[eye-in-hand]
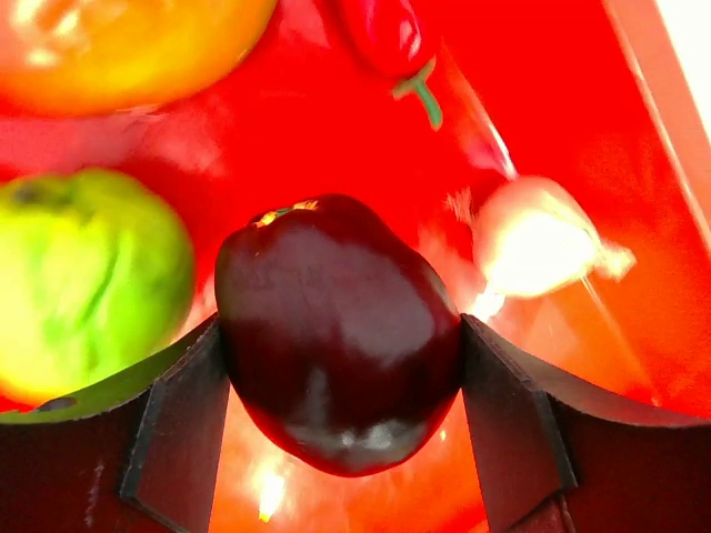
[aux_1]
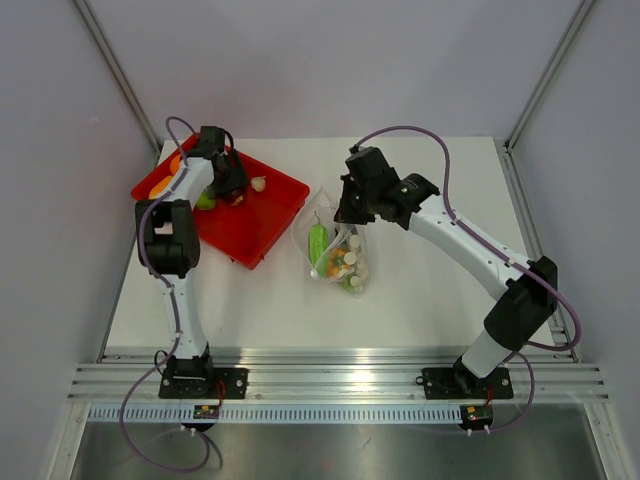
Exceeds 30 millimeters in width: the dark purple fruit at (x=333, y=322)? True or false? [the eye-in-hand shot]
true
